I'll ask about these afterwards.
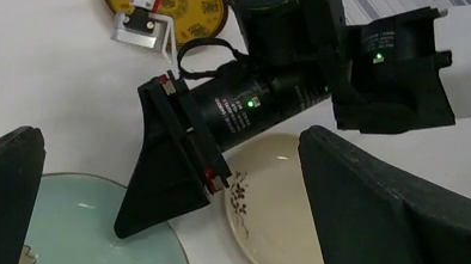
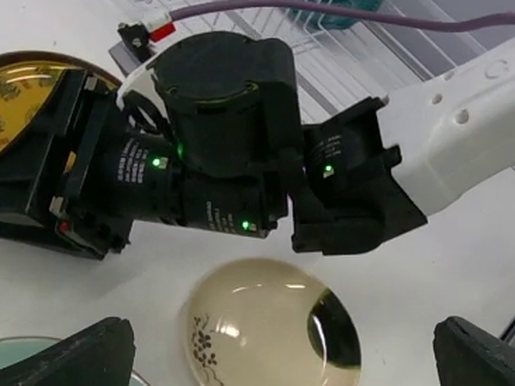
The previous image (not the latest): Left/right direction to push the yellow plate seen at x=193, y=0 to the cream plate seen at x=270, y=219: right.
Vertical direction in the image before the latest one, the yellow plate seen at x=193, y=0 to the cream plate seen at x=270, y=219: down.
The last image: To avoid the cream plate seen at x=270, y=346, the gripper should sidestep right.
